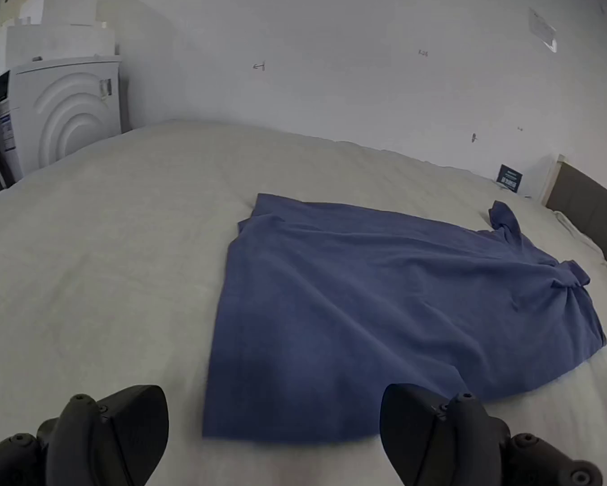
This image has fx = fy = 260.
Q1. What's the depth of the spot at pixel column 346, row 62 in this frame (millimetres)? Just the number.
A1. 865

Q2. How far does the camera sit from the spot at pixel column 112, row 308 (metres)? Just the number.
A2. 0.161

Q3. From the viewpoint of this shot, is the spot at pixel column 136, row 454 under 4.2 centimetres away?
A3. no

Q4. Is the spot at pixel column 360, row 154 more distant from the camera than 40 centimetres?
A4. yes

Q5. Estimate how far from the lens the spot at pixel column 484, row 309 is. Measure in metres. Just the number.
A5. 0.223

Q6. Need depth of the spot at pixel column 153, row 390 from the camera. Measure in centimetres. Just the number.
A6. 8.0

